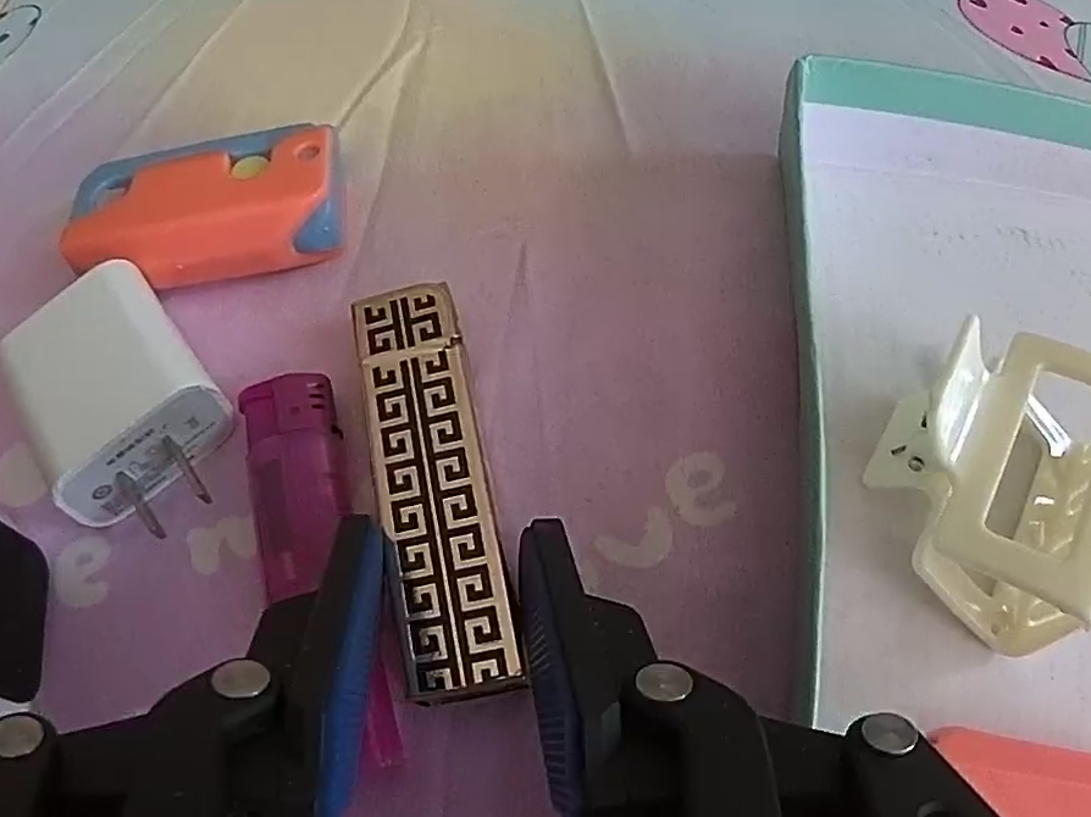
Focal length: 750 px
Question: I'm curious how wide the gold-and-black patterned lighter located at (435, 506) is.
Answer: 2.0 cm

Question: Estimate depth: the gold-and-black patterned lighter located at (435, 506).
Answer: 12.7 cm

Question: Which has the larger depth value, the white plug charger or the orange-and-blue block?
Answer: The orange-and-blue block

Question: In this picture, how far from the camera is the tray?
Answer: 12.0 cm

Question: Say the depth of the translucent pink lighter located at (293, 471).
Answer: 13.8 cm

